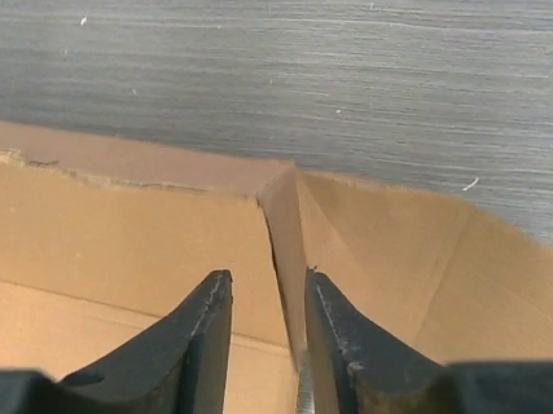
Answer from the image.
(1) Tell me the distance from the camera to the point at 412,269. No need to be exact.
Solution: Approximately 35 centimetres.
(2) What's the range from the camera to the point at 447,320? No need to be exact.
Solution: 34 centimetres or so.
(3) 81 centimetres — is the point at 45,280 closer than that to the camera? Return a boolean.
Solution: true
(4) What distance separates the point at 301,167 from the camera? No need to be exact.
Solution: The camera is 36 centimetres from the point at 301,167.
